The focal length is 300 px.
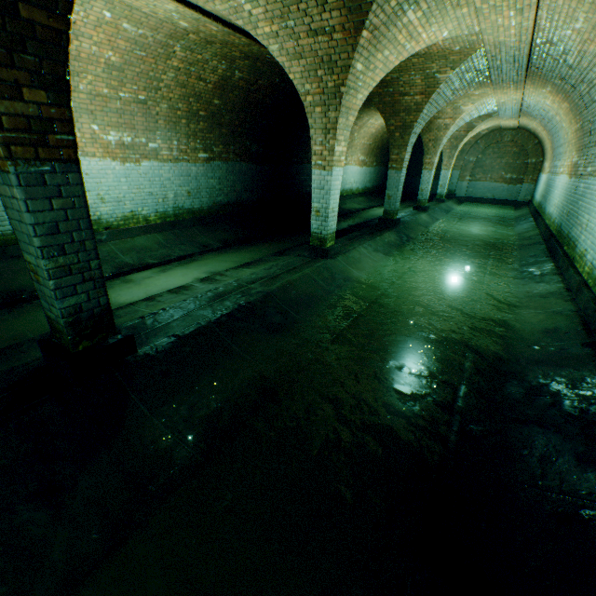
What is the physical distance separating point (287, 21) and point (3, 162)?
463cm

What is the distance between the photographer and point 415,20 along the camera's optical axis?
4.77 m

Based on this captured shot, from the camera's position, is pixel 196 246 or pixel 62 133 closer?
pixel 62 133

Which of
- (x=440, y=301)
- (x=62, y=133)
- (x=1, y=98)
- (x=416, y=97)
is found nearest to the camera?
(x=1, y=98)

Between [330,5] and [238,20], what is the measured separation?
1.66 meters

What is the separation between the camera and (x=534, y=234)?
10523 mm

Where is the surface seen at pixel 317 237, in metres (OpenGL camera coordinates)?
(0.43, 1.37, -6.69)

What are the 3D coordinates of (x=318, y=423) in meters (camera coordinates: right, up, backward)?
(0.21, -1.28, -3.05)

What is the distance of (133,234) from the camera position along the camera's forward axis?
788 cm

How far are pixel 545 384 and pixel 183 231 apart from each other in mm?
8843

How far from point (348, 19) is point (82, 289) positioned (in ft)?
16.5

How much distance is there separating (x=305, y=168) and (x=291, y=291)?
10.5 m

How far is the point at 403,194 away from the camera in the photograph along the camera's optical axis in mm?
24016

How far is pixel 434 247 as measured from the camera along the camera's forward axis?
9.98 meters

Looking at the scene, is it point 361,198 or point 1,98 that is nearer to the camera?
point 1,98

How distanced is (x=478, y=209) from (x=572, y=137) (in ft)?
36.4

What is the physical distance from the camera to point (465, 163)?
68.3 ft

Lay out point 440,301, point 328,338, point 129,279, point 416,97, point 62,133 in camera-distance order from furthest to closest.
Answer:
point 416,97
point 129,279
point 440,301
point 328,338
point 62,133

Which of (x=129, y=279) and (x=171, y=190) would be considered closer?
(x=129, y=279)

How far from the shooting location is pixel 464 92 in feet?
30.6

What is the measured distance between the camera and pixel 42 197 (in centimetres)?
231

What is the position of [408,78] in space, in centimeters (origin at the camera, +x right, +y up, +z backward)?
(296, 588, -799)

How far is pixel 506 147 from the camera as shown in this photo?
19734 mm
